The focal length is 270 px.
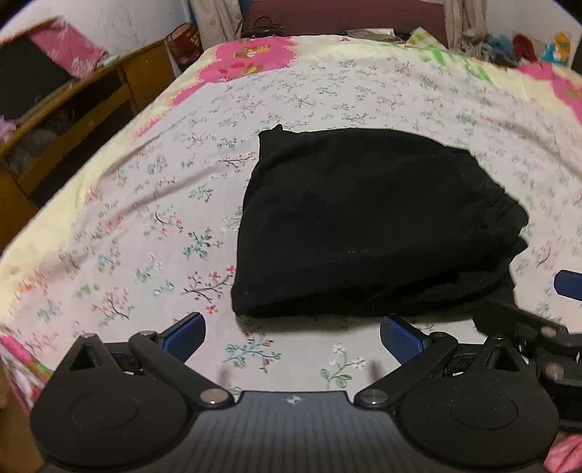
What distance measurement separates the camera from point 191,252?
10.50 inches

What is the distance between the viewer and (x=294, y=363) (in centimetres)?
19.5

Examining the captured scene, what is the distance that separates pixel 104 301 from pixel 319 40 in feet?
3.204

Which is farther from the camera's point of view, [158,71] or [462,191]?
[158,71]

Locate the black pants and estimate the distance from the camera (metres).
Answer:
(371,225), 0.209 metres

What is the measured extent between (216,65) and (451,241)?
90.3cm

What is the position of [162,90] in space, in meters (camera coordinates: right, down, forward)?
(-0.622, -0.770, 1.014)

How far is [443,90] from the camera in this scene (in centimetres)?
48.9

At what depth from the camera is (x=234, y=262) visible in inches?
10.05

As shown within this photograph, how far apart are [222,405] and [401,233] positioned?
0.595 feet

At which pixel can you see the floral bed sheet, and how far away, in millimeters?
(144,218), 310 millimeters

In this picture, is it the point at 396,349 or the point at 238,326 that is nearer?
the point at 396,349

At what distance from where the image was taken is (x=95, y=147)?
2.494 feet

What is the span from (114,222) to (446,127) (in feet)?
1.808

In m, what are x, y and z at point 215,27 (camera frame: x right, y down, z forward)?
(-0.585, -1.688, 1.465)

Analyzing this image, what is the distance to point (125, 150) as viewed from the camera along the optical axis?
1.373 ft

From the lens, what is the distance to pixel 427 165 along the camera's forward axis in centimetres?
23.3

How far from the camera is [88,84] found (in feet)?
2.171

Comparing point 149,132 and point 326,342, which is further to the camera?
point 149,132
